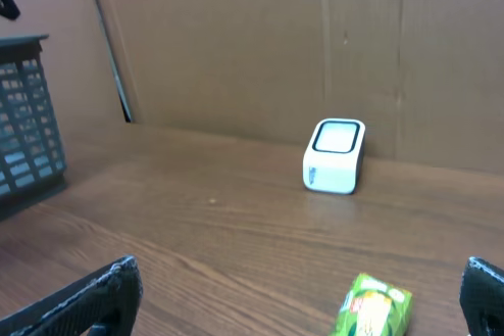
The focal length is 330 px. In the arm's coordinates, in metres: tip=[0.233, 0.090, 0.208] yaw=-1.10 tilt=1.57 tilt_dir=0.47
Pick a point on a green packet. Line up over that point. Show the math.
Green packet: at (373, 318)
Going straight down, the gripper lands: below the image
Gap right in the image ≈ 0.051 m
Gap up in the image ≈ 0.124 m
Image right, in the arm's axes = (cos(yaw), sin(yaw)) = (cos(-1.10), sin(-1.10)) = (0.454, -0.891)
Image up, in the arm's axes = (-sin(yaw), cos(yaw)) = (0.891, 0.454)
Move = gap right × image right + gap up × image up = 0.051 × (0.454, -0.891) + 0.124 × (0.891, 0.454) = (0.134, 0.011) m
New position = tip + move = (0.233, 0.090) + (0.134, 0.011) = (0.367, 0.101) m
Length of the move = √(0.134² + 0.011²) = 0.134 m
Lined up already (within 0.02 m)? 0.134 ≥ 0.02, so no
